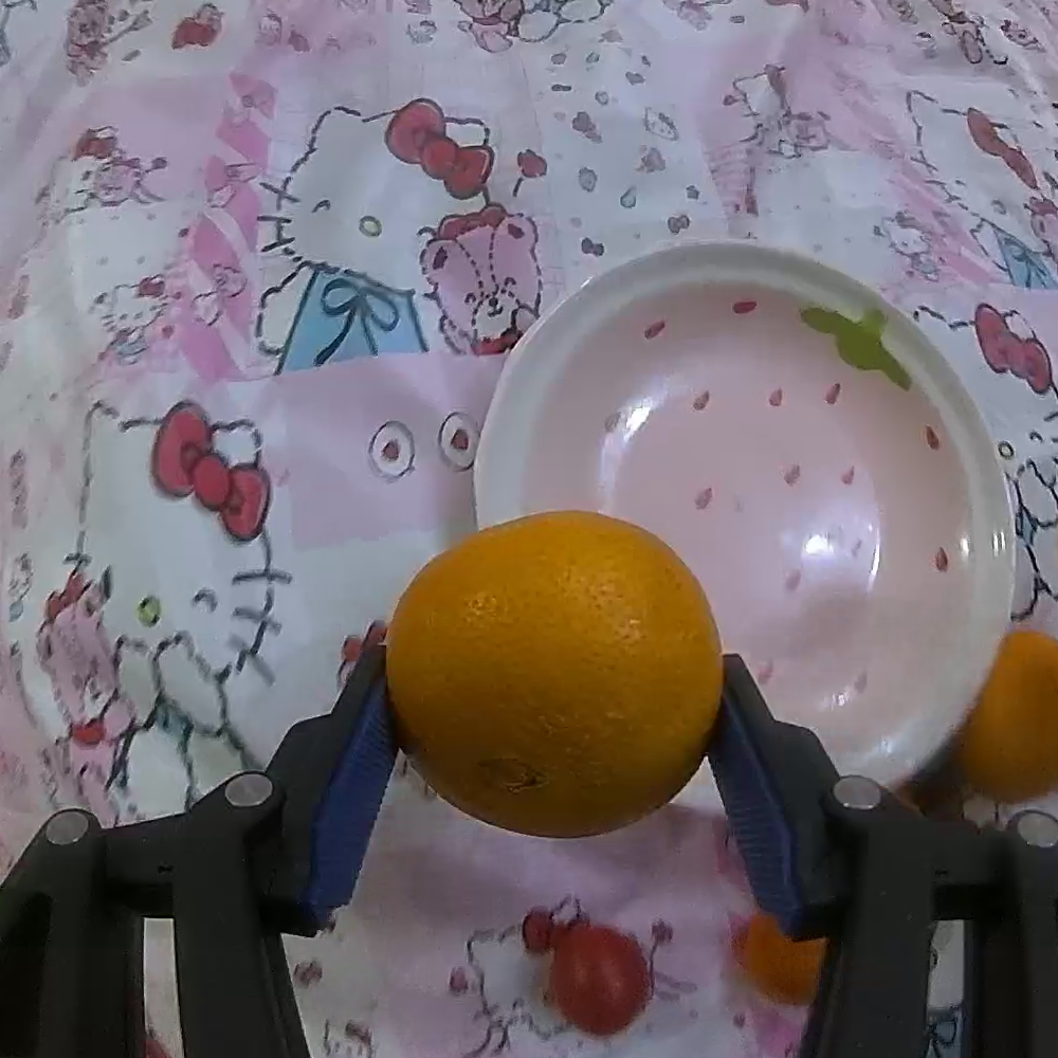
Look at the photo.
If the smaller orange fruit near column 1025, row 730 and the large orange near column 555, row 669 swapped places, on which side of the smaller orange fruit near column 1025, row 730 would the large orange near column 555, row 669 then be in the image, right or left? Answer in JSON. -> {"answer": "right"}
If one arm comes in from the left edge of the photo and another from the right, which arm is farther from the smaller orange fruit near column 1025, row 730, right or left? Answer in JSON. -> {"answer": "left"}
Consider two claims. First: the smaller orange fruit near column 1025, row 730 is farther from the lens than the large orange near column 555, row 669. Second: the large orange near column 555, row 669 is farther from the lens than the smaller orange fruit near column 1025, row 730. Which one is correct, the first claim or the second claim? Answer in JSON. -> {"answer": "the first claim"}
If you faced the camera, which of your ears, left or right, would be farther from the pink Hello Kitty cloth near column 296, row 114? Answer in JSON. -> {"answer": "left"}
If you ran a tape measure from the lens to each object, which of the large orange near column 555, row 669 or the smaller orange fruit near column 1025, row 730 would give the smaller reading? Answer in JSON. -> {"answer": "the large orange"}
